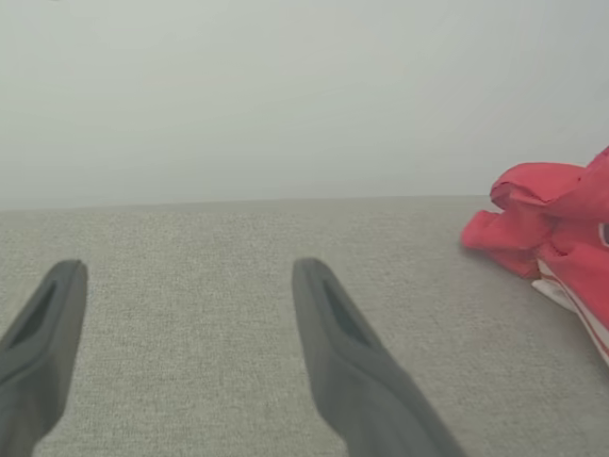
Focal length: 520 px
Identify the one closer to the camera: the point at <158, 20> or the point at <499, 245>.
point at <499, 245>
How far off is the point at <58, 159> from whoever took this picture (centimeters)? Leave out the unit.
58.8
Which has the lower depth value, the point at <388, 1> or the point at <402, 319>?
point at <402, 319>
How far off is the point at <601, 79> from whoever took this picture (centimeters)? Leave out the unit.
68.3
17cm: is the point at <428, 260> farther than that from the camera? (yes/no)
yes
